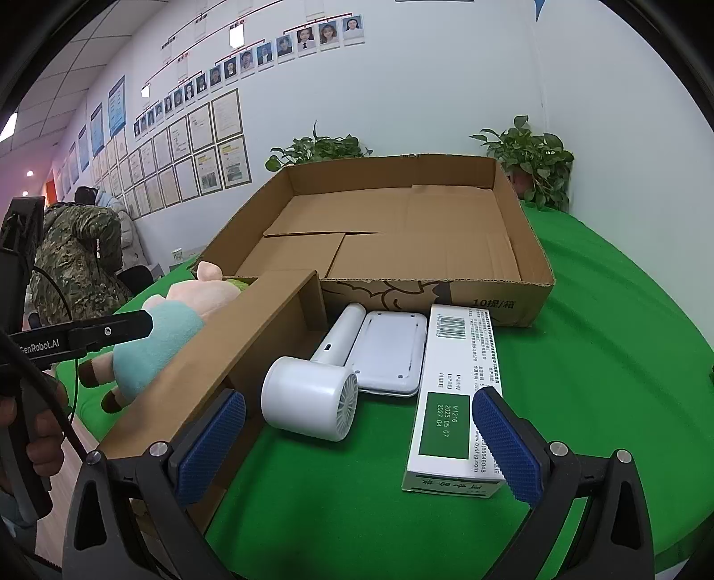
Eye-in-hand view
Is the surface at 155,143 nearer to the camera than the surface at 286,118, or the other way round?
A: the surface at 155,143 B: the surface at 286,118
Answer:
B
I need to know: is the surface at 454,317 over 110 mm from the camera?
A: No B: Yes
Answer:
B
Tell me the distance from the camera to the surface at 291,153.
A: 758 mm B: 1232 mm
Answer:
B
Calculate the distance from the surface at 305,178 to the surface at 481,467.
A: 613 mm B: 1276 mm
Answer:
A
Work out how far the surface at 305,178 is from the camera's viewpoint.
A: 159 mm B: 242 mm C: 565 mm D: 370 mm
Answer:
C
Report the depth value at the surface at 411,267.
A: 218 mm B: 370 mm
Answer:
B
What's the distance from my viewpoint to the surface at 481,467?
A: 352 mm B: 217 mm C: 134 mm D: 570 mm
Answer:
C
The surface at 286,118 is how far from the surface at 411,267?
A: 746 mm B: 1488 mm C: 2969 mm
Answer:
B
